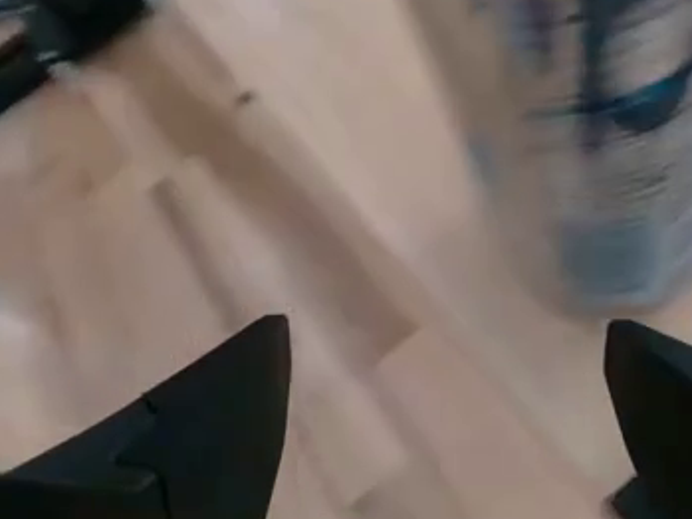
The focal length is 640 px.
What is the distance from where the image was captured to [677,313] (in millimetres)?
143

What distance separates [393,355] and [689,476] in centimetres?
25.9

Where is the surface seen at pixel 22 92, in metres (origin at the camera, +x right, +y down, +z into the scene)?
(-0.298, -0.156, 0.616)

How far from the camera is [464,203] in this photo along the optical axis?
18.3 cm

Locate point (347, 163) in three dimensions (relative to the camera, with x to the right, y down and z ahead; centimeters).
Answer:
(0.1, -3.1, 20.9)

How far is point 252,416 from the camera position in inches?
3.30

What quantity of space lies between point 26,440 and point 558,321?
1.193 ft

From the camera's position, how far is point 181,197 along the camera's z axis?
463 mm

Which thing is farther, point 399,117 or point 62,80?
point 62,80

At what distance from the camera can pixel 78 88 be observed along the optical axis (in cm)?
59.0

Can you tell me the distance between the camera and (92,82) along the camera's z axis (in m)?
0.585

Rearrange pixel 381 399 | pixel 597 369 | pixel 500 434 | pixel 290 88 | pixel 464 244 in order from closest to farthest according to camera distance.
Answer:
pixel 597 369 < pixel 464 244 < pixel 290 88 < pixel 500 434 < pixel 381 399

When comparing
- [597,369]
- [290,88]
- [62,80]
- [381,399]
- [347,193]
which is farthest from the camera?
[62,80]

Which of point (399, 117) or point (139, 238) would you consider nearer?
point (399, 117)

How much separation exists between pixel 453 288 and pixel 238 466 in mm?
102

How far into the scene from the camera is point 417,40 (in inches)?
8.87

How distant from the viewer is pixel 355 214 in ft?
0.649

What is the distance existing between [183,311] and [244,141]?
133 millimetres

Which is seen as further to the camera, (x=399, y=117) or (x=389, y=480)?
(x=389, y=480)

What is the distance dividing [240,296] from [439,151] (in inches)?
8.98

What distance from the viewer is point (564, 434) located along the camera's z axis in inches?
5.60

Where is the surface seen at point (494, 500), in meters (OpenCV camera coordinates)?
(0.066, 0.106, 0.283)

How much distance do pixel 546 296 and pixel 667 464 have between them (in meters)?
0.077
